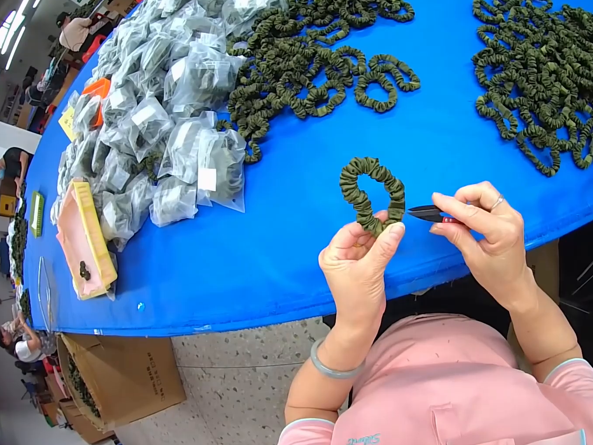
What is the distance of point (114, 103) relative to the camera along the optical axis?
45.8 cm

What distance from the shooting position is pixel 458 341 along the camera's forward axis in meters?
0.31

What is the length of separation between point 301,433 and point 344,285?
188mm

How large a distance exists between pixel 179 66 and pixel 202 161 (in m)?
0.22

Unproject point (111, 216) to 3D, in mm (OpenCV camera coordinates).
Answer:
(-403, -8, 479)

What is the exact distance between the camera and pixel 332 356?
27.3cm

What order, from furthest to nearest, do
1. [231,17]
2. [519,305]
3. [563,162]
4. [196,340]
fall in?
1. [196,340]
2. [231,17]
3. [563,162]
4. [519,305]

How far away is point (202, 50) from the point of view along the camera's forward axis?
0.38m

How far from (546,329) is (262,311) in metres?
0.40

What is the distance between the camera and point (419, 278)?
0.32 m

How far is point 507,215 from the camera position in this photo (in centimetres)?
18.1

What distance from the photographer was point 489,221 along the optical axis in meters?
0.18

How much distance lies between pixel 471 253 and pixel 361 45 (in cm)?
37.9

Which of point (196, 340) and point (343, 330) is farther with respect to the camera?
point (196, 340)

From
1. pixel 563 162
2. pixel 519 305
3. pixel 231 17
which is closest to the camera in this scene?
pixel 519 305

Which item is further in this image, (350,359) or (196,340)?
(196,340)

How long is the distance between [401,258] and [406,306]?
7.84 inches

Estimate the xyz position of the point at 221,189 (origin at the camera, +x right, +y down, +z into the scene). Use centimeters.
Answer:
(-11.6, -4.9, 40.3)

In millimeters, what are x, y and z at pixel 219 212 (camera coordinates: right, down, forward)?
(-129, -16, 434)

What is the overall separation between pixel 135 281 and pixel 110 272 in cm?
7.1

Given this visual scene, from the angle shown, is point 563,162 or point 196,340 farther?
point 196,340

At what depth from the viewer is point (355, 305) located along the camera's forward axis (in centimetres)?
24.1

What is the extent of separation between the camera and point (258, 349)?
4.078 feet
